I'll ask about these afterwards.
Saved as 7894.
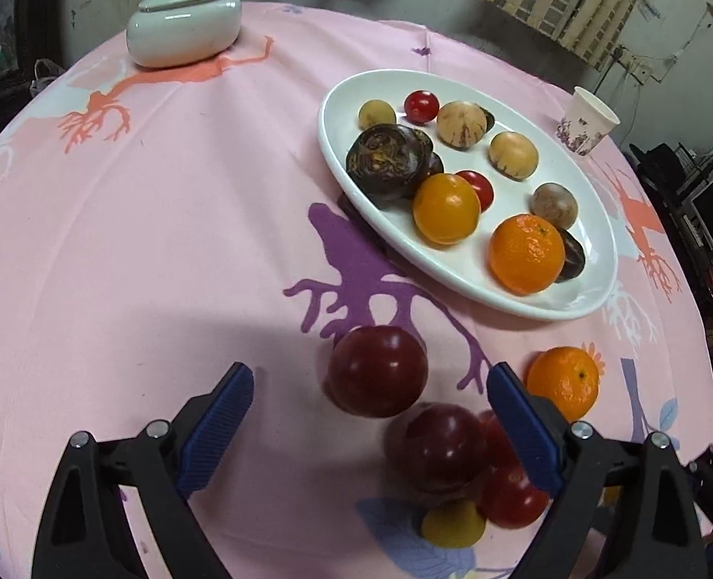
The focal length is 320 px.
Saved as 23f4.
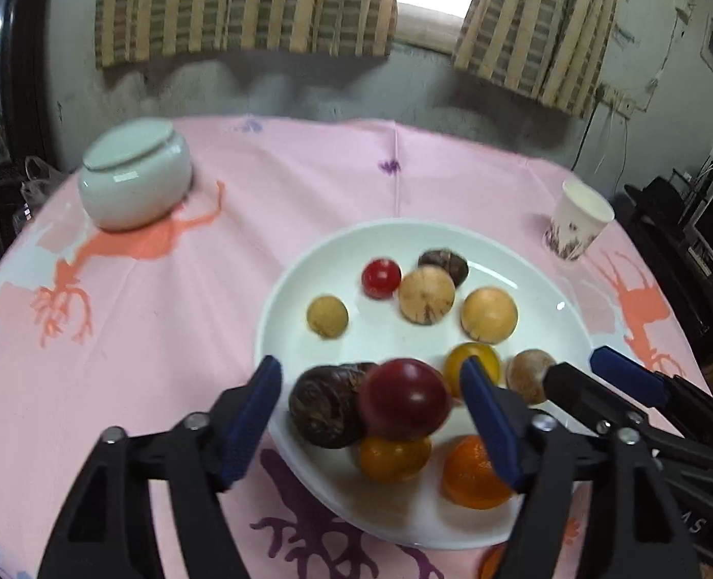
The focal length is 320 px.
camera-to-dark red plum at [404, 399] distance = 122 mm.
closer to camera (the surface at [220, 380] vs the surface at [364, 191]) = The surface at [220, 380].
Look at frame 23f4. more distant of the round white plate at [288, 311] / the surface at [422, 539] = The round white plate at [288, 311].
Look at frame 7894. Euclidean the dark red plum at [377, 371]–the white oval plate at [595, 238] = 227 mm.
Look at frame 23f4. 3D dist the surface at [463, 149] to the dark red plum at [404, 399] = 450 mm.
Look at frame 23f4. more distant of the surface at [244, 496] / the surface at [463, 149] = The surface at [463, 149].
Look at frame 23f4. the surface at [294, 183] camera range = 319 mm.
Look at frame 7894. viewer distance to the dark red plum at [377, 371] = 109 mm.
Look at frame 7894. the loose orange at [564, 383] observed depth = 129 mm.
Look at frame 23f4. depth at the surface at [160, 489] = 131 mm.
